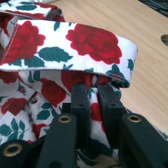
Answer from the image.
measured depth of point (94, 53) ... 10 centimeters
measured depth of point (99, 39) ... 10 centimeters
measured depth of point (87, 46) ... 10 centimeters
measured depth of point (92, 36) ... 10 centimeters
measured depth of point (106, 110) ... 8 centimeters
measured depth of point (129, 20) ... 39 centimeters
